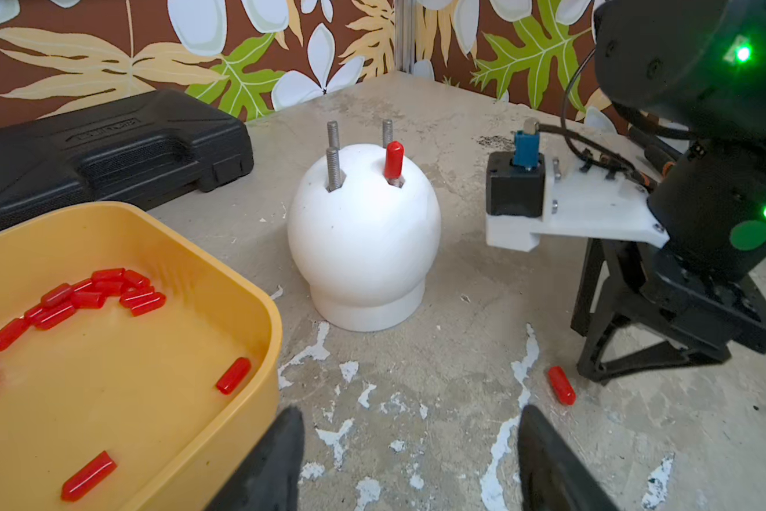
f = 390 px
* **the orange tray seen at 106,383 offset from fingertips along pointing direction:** 0.12 meters
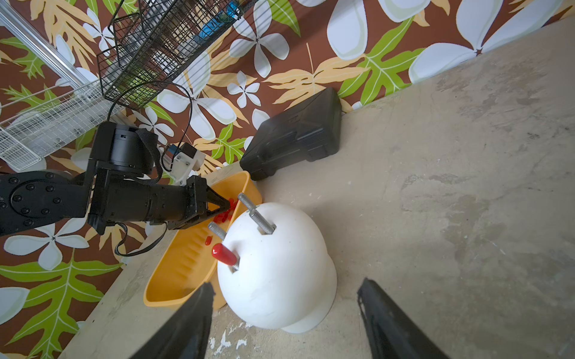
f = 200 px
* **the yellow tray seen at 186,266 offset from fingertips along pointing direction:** 0.21 meters
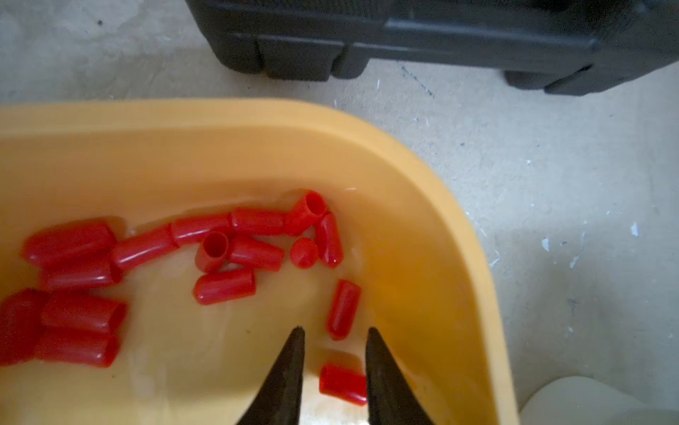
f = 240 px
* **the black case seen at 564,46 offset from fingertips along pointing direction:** 0.06 meters
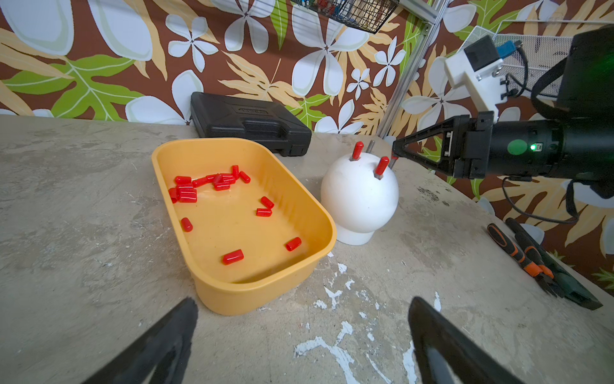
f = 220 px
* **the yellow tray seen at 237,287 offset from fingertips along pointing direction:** 0.05 meters
